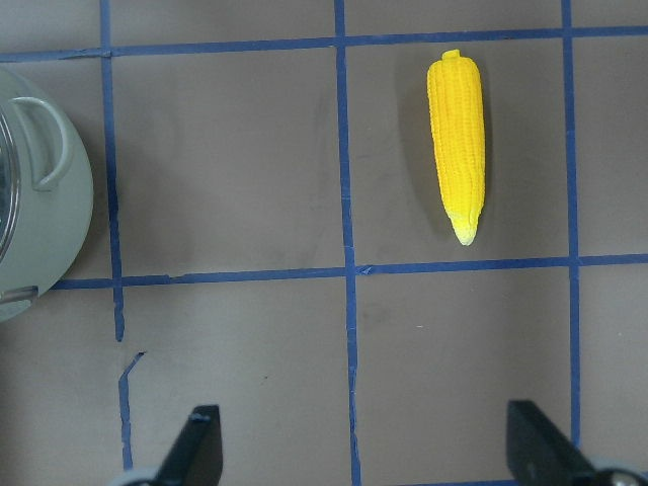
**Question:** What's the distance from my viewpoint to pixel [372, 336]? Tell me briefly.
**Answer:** In camera coordinates, pixel [372, 336] has a depth of 50 centimeters.

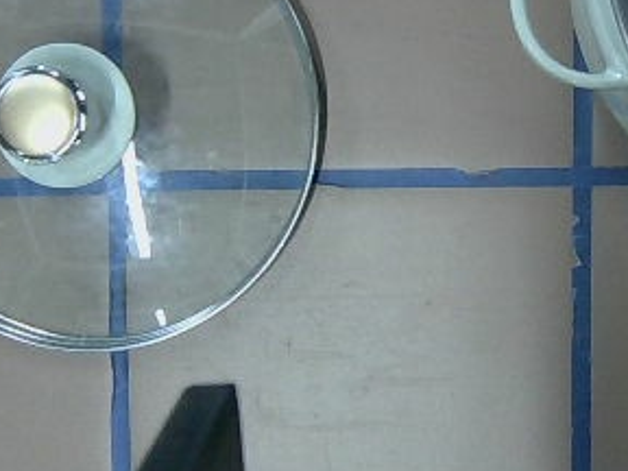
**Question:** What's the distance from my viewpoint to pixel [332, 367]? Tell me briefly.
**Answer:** In camera coordinates, pixel [332, 367] has a depth of 53 centimeters.

